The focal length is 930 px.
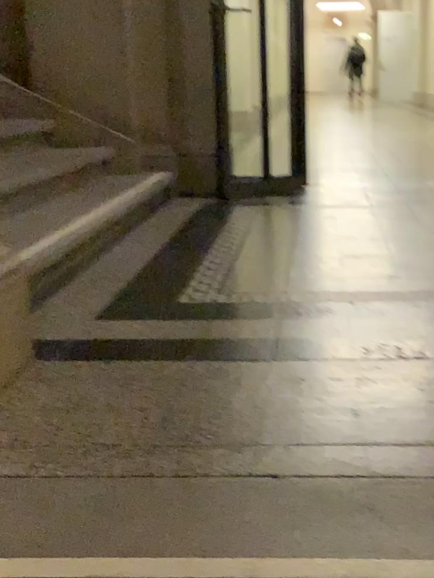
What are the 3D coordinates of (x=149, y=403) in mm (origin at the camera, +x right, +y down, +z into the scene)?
(-141, 244, 1994)

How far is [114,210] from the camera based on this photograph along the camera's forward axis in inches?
160

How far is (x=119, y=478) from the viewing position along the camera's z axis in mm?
1632

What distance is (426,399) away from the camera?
1949mm

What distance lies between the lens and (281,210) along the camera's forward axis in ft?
15.0

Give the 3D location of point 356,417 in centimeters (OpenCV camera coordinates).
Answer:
(28, 26, 187)

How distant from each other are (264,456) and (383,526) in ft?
1.07

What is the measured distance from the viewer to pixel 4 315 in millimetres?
2174

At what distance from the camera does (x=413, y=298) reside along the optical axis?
2851 mm

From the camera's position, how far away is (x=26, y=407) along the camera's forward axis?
2002 mm

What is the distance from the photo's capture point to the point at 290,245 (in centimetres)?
376

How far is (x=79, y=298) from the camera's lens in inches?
119

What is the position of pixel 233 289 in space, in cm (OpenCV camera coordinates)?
(5, 0, 306)
